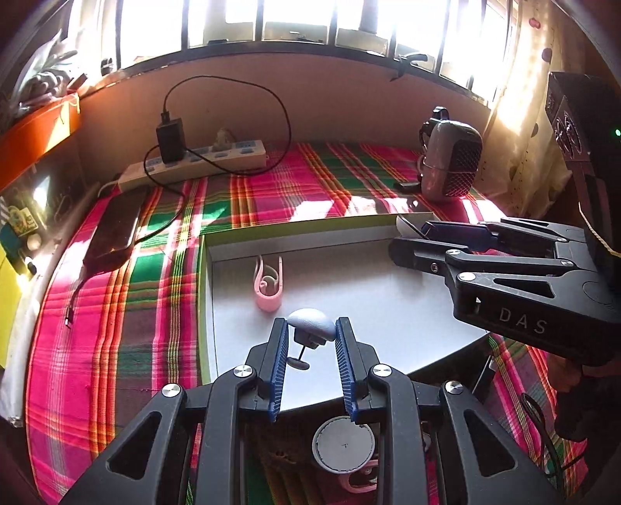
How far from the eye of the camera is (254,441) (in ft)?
0.38

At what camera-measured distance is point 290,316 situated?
0.11m

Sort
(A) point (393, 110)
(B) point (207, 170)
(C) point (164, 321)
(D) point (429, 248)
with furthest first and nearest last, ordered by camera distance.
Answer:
(A) point (393, 110) > (B) point (207, 170) > (C) point (164, 321) > (D) point (429, 248)

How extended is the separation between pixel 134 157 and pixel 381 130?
54.0 centimetres

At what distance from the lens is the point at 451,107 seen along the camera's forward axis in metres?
0.45

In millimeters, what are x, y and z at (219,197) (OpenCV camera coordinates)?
(-117, -87, 287)

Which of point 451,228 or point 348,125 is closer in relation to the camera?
point 451,228

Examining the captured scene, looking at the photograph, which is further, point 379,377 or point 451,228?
point 451,228

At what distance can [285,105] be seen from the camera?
0.39m

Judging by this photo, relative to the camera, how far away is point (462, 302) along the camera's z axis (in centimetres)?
7.9

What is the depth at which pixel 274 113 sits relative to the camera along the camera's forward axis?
1.295 ft

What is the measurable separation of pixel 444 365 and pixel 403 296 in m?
0.07

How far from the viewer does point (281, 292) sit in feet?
0.58

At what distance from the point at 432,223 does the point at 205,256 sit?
0.18 m

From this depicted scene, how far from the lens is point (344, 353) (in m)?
0.09

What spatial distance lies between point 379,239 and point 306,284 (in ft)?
0.33

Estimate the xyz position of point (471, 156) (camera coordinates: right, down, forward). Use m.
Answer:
(0.244, -0.163, 0.274)

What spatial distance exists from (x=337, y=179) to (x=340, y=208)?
0.09m

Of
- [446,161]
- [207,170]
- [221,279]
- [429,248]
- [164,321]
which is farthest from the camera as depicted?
[207,170]

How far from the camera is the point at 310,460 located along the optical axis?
10.0 centimetres

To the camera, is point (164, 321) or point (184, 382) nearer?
point (184, 382)

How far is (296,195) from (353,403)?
0.898ft

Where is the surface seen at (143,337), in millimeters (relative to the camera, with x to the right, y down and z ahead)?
(-135, 59, 153)
